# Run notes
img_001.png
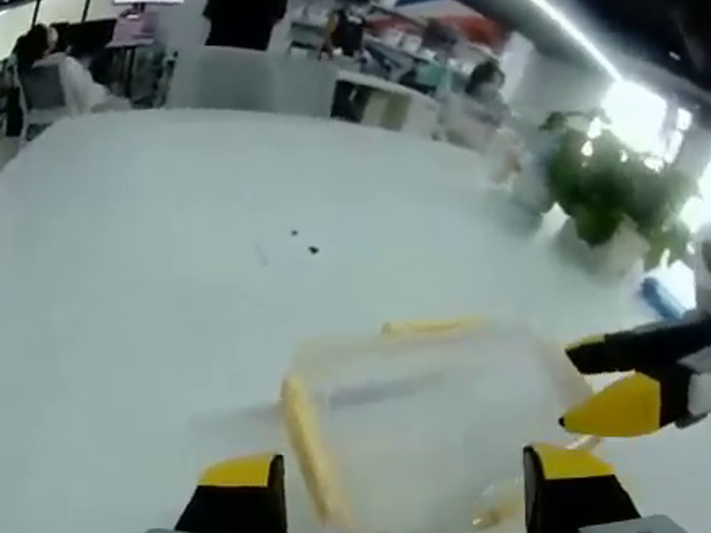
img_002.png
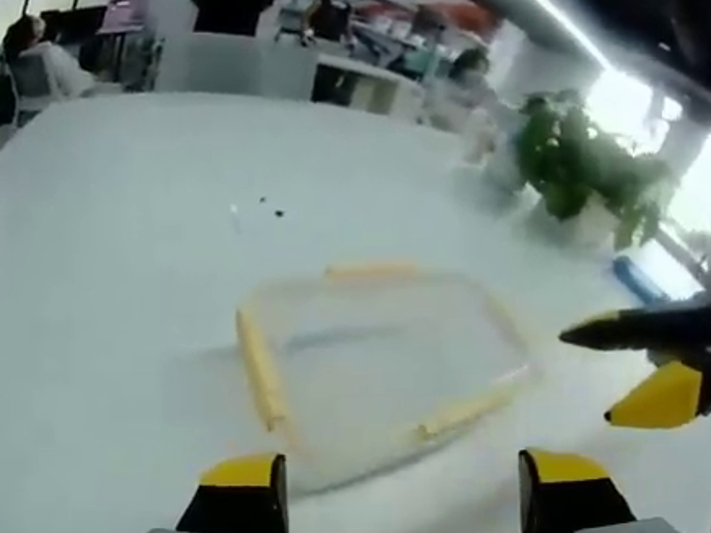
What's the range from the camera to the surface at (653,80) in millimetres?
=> 2998 millimetres
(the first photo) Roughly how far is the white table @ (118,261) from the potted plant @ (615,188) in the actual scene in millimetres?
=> 717 millimetres
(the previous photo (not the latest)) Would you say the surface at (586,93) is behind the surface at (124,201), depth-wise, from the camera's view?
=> Yes
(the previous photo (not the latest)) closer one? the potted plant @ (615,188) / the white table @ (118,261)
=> The white table
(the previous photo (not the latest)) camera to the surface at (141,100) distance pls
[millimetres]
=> 2873 millimetres
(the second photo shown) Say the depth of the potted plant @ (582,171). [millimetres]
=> 519 millimetres
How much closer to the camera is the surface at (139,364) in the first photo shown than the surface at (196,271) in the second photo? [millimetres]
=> 81 millimetres
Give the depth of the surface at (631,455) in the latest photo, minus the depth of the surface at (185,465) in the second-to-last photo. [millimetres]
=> 70 millimetres
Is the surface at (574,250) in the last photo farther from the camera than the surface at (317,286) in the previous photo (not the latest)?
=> Yes
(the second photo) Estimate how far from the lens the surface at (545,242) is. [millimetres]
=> 579 millimetres
